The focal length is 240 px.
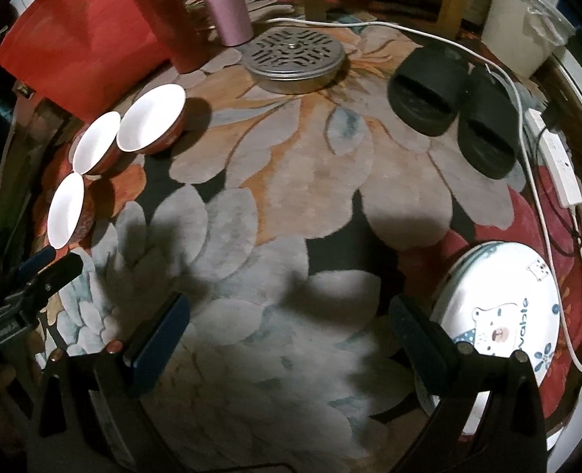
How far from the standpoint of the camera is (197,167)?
262mm

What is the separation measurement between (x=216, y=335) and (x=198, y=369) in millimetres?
49

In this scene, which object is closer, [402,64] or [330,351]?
[330,351]

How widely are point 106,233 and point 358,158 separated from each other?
1.110ft

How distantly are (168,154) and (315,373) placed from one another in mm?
310

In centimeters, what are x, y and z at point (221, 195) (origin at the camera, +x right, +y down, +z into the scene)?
(-7.5, -4.5, 25.0)

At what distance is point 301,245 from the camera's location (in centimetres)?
22.9

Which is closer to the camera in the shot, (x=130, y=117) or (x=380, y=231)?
(x=380, y=231)

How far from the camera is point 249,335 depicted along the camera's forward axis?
0.215 meters

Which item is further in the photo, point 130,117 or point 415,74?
point 130,117

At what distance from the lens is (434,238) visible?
215mm

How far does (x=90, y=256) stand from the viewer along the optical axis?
25.6cm

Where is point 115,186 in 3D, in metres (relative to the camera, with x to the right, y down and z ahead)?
(-0.256, -0.071, 0.275)

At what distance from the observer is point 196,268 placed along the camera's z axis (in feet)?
0.773

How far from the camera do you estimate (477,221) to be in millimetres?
212

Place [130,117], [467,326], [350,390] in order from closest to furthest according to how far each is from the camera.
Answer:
[467,326], [350,390], [130,117]

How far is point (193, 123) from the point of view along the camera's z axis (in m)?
0.279

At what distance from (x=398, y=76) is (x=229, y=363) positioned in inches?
15.23

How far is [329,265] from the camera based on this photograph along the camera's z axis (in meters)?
0.222

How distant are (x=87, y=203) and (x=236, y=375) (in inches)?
11.17

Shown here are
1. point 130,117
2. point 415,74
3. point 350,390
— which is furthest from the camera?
point 130,117

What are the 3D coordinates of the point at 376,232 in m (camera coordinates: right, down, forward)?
(0.084, -0.003, 0.224)

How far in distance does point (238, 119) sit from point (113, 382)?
296 mm
